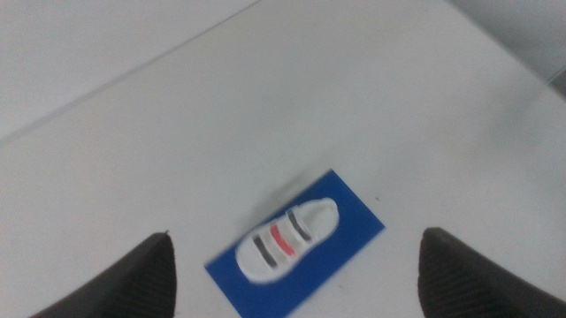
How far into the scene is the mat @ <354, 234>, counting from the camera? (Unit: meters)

Estimated at 0.483 meters.

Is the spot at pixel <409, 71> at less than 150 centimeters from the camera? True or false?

true

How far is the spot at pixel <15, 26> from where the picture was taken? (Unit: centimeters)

That's 35.5 centimeters.

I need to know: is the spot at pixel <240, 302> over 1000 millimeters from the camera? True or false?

false

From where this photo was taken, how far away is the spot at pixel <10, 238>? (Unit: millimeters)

About 434 millimeters from the camera.

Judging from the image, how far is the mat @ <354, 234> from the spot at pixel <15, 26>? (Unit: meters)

Approximately 0.404 meters.

